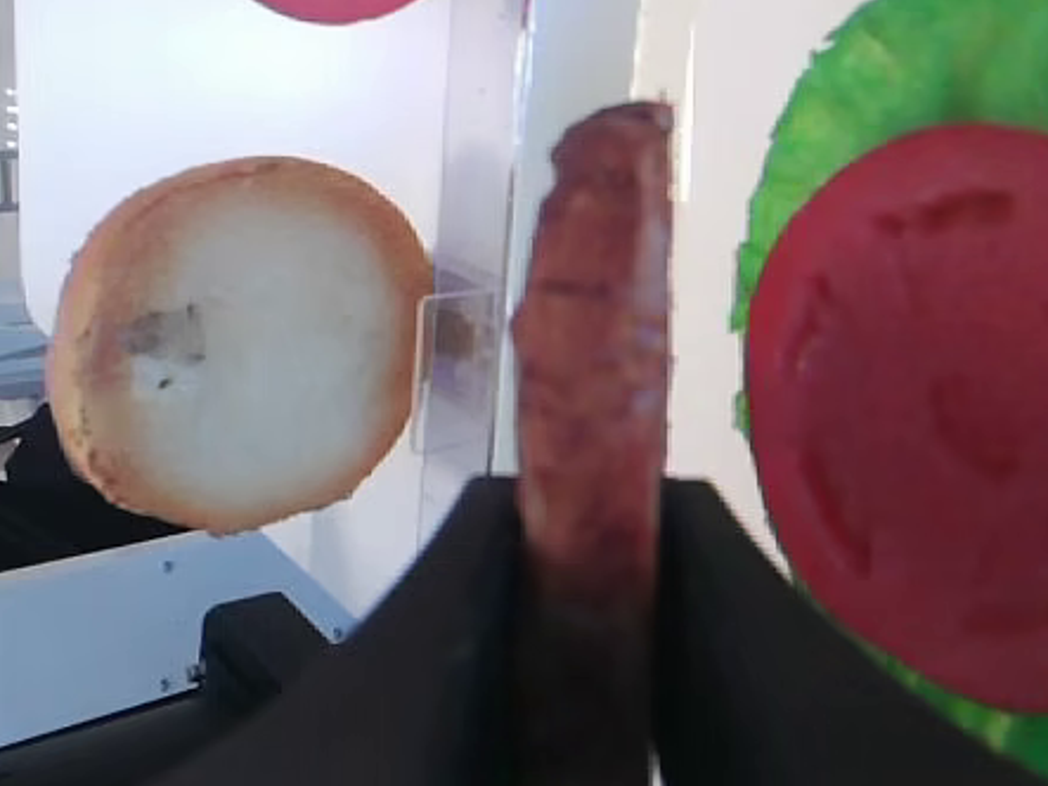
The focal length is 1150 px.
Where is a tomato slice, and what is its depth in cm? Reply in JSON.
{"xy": [1023, 389], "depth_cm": 15.4}
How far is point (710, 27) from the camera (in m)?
0.235
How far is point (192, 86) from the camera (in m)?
0.447
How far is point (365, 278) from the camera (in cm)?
29.4
